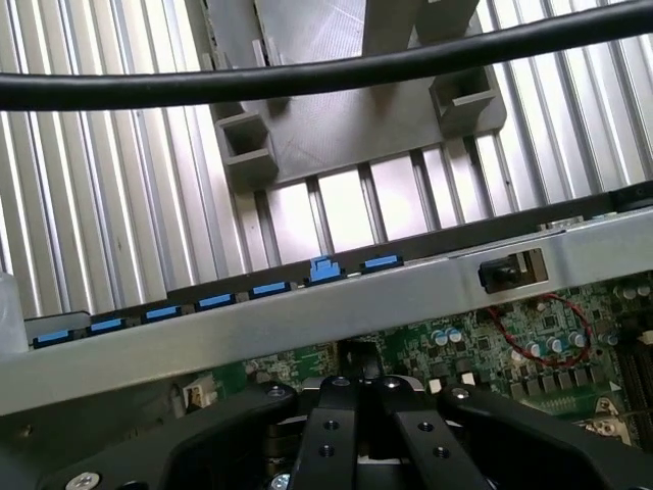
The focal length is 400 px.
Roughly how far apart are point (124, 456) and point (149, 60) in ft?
1.006

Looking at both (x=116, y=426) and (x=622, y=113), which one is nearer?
(x=116, y=426)

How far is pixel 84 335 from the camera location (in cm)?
14.2

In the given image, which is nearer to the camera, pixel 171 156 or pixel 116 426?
pixel 116 426

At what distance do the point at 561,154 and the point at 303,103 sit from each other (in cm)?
19.2

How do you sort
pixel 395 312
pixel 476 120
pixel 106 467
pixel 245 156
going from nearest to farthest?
pixel 106 467
pixel 395 312
pixel 245 156
pixel 476 120

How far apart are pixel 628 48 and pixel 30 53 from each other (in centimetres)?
45.2

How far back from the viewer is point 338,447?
7.9 centimetres

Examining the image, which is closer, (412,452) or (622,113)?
(412,452)

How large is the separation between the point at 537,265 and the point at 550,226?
0.161 meters

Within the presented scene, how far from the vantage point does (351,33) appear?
11.57 inches

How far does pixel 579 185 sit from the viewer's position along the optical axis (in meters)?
0.287

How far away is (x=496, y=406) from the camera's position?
0.324ft

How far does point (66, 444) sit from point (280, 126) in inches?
8.92

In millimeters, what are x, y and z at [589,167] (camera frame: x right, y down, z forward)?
(191, -59, 288)

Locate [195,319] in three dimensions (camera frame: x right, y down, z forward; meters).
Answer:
(-0.039, 0.021, 0.120)

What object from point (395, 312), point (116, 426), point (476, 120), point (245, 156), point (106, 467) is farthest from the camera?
point (476, 120)

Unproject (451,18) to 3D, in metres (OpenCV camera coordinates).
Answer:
(0.086, -0.158, 0.273)

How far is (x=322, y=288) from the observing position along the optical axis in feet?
0.391

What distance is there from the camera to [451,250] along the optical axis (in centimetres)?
27.0

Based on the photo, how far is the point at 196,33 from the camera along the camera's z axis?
292mm

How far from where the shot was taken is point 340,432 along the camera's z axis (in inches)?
3.35

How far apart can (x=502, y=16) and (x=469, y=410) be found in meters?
0.307
